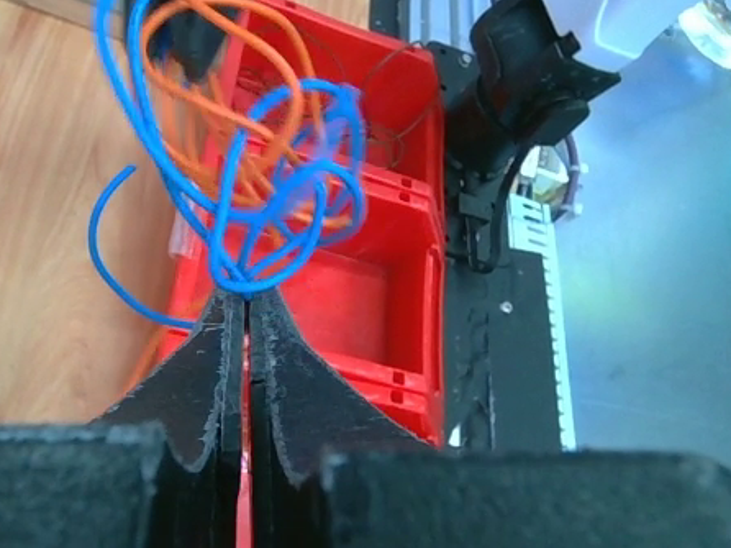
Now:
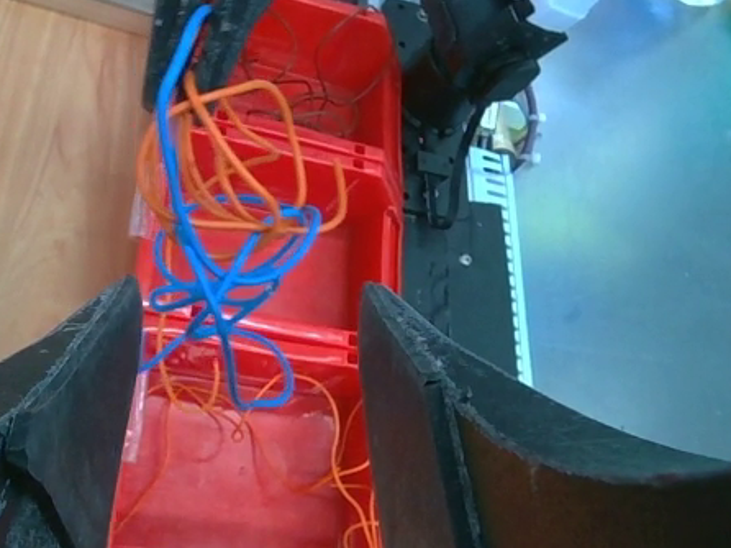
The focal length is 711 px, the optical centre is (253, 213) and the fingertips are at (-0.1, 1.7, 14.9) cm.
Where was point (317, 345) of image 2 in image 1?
[361, 380]
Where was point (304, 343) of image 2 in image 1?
[347, 377]
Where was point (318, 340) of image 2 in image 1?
[362, 375]
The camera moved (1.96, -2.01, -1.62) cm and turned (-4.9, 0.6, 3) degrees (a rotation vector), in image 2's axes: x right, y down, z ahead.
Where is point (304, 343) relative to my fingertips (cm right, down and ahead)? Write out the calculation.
Same point in image 1: (347, 377)
Lens distortion: small
With the camera's turn undone = (347, 377) rotated by (4.9, -0.6, -3) degrees = (345, 309)
Parallax in x = 345 - 304 = 41 px
Pixels from centre = 345 - 253 = 92 px
Depth = (focal length × move right - pixels from centre × move ahead) / parallax = (711 × 1.96 - 92 × (-1.62)) / 41 = (1393.56 - (-149.04)) / 41 = 1542.6 / 41 = 37.6 cm
Right of the camera = (x - centre x) × depth / focal length = (304 - 253) × 37.6 / 711 = 2.7 cm
Down from the camera = (y - centre y) × depth / focal length = (343 - 213) × 37.6 / 711 = 6.9 cm
From the fingertips = (right, down, depth) - fingertips = (2.7, 6.9, 37.6) - (-0.1, 1.7, 14.9) = (2.8, 5.2, 22.7) cm
Between the fingers? no
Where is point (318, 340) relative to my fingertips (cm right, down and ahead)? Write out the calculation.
Same point in image 1: (362, 375)
Lens distortion: small
With the camera's turn undone = (362, 375) rotated by (4.9, -0.6, -3) degrees = (359, 306)
Parallax in x = 359 - 318 = 41 px
Pixels from centre = 359 - 253 = 106 px
Depth = (focal length × move right - pixels from centre × move ahead) / parallax = (711 × 1.96 - 106 × (-1.62)) / 41 = (1393.56 - (-171.72)) / 41 = 1565.28 / 41 = 38.2 cm
Right of the camera = (x - centre x) × depth / focal length = (318 - 253) × 38.2 / 711 = 3.5 cm
Down from the camera = (y - centre y) × depth / focal length = (340 - 213) × 38.2 / 711 = 6.8 cm
From the fingertips = (right, down, depth) - fingertips = (3.5, 6.8, 38.2) - (-0.1, 1.7, 14.9) = (3.6, 5.1, 23.3) cm
Between the fingers? no
